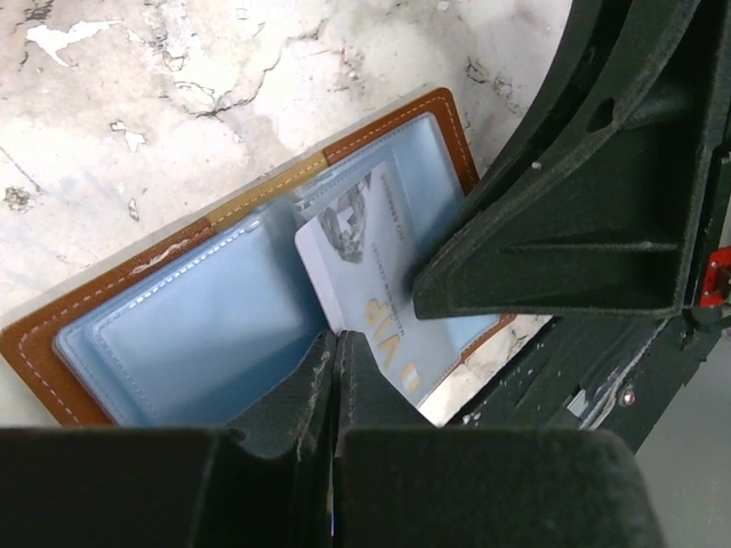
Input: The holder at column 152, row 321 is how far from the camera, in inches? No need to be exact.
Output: Looks like 5in.
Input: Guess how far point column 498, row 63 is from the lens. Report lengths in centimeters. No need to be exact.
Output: About 21cm from the camera.
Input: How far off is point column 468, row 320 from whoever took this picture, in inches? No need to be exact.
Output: Depth: 8in.
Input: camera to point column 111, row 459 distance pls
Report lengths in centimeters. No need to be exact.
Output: Its depth is about 3cm.
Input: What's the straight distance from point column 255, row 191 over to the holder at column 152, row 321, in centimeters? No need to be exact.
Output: They're about 5cm apart.
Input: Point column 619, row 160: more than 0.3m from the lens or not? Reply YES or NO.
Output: NO
